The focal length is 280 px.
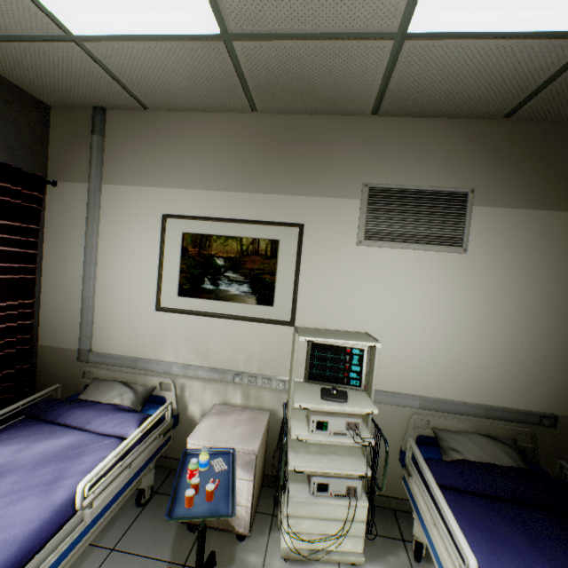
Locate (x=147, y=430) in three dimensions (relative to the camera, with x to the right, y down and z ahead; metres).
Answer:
(-1.04, 1.12, 2.17)

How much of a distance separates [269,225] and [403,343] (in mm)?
1519

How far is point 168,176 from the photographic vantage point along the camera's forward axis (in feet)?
8.52

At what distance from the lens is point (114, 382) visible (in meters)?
2.49

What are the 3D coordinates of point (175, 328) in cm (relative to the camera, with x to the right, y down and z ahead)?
(-101, 42, 264)

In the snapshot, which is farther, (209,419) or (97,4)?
(209,419)

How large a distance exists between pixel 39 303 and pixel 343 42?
3.37m

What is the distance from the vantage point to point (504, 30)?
4.85 ft

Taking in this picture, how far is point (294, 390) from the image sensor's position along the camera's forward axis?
6.77ft

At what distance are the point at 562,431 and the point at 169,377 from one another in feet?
10.9

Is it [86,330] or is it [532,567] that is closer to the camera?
[532,567]

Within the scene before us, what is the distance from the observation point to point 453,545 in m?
1.46

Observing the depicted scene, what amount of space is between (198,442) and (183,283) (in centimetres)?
131

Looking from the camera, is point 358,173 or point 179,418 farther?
point 179,418

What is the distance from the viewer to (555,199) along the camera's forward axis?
87.4 inches

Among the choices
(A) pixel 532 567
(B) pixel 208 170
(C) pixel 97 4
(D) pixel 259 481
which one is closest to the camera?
(A) pixel 532 567

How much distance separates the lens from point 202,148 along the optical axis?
255 cm

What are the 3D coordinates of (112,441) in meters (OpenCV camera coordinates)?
(-1.19, 1.09, 1.96)

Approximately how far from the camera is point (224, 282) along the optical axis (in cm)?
255

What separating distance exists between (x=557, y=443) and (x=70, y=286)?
176 inches

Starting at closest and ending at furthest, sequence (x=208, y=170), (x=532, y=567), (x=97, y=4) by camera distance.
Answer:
1. (x=532, y=567)
2. (x=97, y=4)
3. (x=208, y=170)

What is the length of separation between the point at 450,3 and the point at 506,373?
97.8 inches

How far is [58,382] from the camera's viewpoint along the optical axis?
2.80 m
